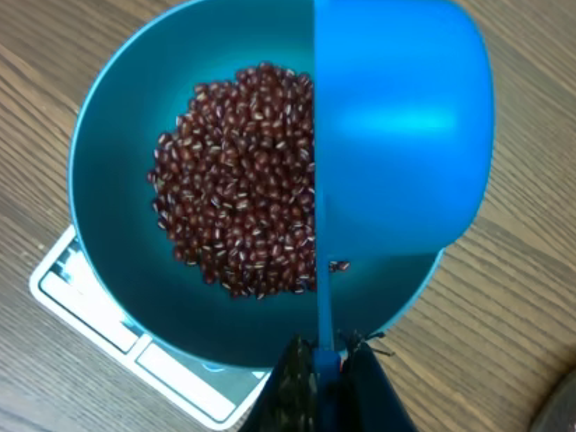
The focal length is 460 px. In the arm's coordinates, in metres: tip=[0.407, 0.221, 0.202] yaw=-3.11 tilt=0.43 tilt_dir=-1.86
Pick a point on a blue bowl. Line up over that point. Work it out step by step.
Blue bowl: at (238, 27)
Going straight down, the gripper lands at: (302, 255)
Gap right in the picture ≈ -0.032 m
Gap up in the picture ≈ 0.115 m
Picture right, in the arm's axes = (cos(yaw), sin(yaw)) = (cos(-3.11), sin(-3.11)) = (-1.000, -0.032)
Picture up, in the arm's axes = (-sin(yaw), cos(yaw)) = (0.032, -1.000)
Move = gap right * picture right + gap up * picture up = -0.032 * (-1.000, -0.032) + 0.115 * (0.032, -1.000) = (0.036, -0.114) m
New position = tip + move = (0.407, 0.221) + (0.036, -0.114) = (0.443, 0.107) m
Length of the move = sqrt(0.036^2 + (-0.114)^2) = 0.120 m
Lined up before the move (within 0.02 m)? 0.120 >= 0.02, so no
